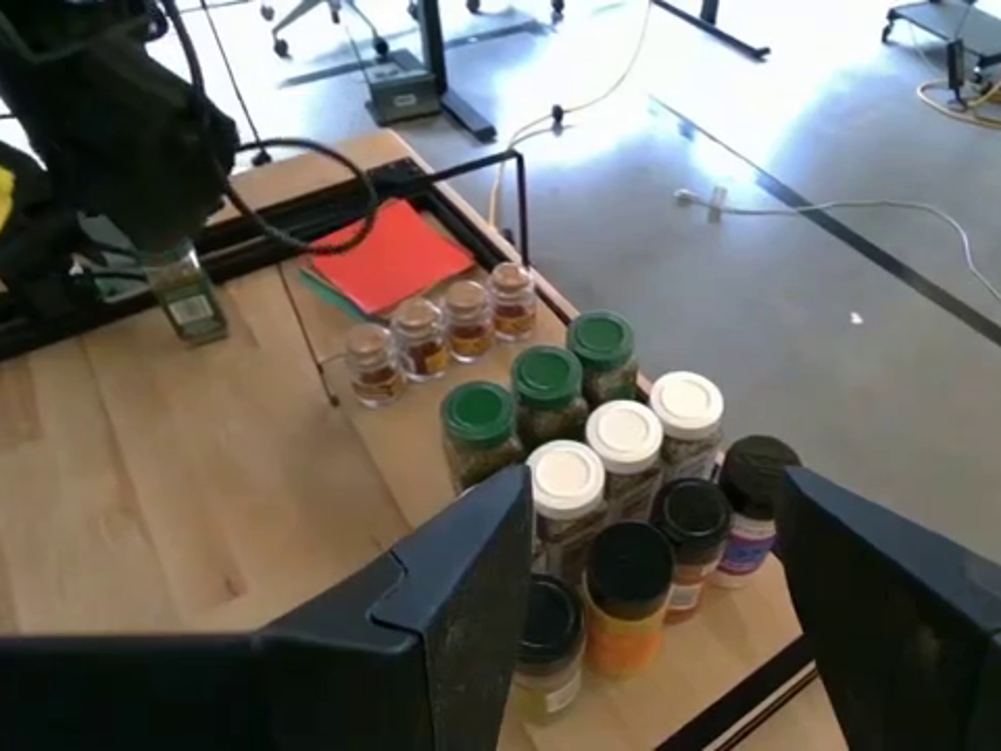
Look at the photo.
A gripper closing on the green lid located at <547, 368> needs an opening of about 42 mm.
The taller green-lidded jar located at <603, 343> lies at roughly 438 mm from the camera.
The green lid located at <547, 368> is at a depth of 420 mm.
